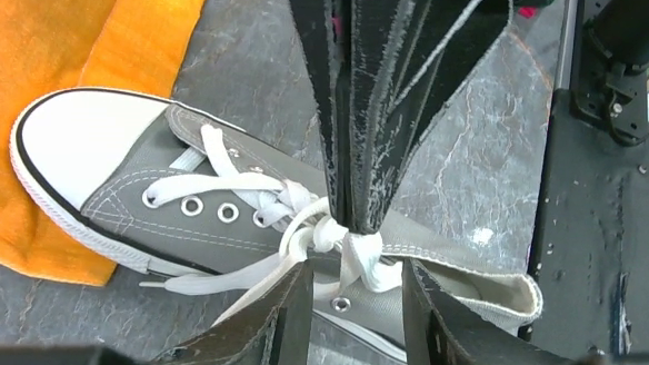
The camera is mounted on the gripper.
left or right: which way must the white toe cap @ (80, 131) be moved to line up with the gripper?
Answer:
Right
which direction does the shoe need to go to line up with the gripper, right or left as seen in the picture?
Answer:
Right
